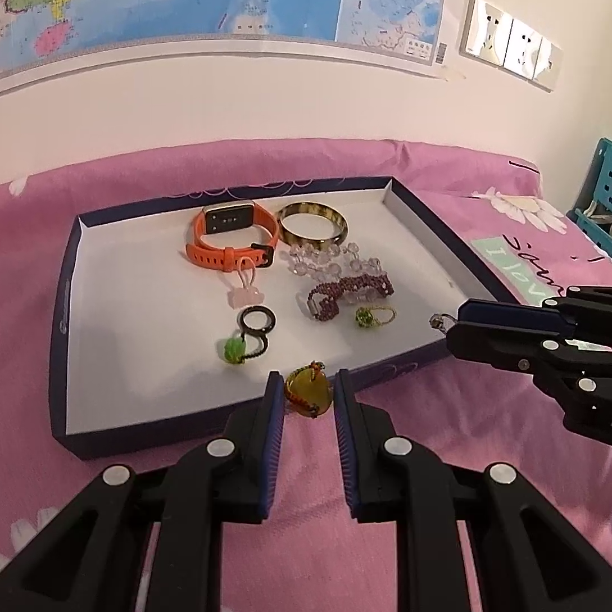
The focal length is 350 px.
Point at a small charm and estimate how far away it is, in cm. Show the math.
Position in the image: (308, 388)
Edge pixels: (299, 368), (320, 415)
Size in the image = sqrt((320 - 299)**2 + (415 - 368)**2) = 51 px
True size ~ 1.9 cm
Depth = focal length * true size / size in the image = 350 * 1.9 / 51 = 13.0 cm
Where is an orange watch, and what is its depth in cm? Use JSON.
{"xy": [230, 216], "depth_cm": 26.7}
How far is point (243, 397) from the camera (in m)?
0.18
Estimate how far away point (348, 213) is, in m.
0.32
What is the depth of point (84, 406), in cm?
15.3
